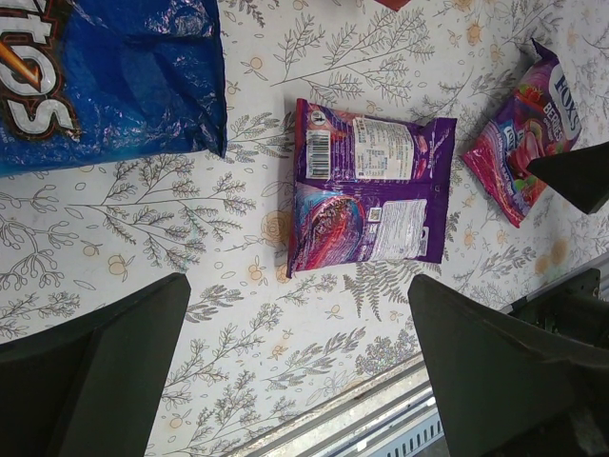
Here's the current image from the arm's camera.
Prompt: Give me the range from the camera to the surface at (258, 289). I need it in mm.
Response: 300mm

Prompt: Could you estimate how far the surface at (540, 45) is from the camera? I need it in mm.
Response: 386mm

Prompt: So how far is the surface at (552, 192) from the surface at (373, 125)? I need it in mm.
Response: 321mm

Prompt: I'm wondering how far the surface at (326, 343) is from the surface at (258, 289). I need it in mm.
Response: 92mm

Prompt: How much is the distance from the surface at (83, 202) to the surface at (271, 30)? I need it in mm.
Response: 176mm

Prompt: Okay, how far behind the surface at (373, 125) does the surface at (326, 343) sit? I need it in mm.
Response: 48mm

Prompt: I'd like the distance from the camera to the surface at (271, 30). I need it in mm.
Response: 267mm

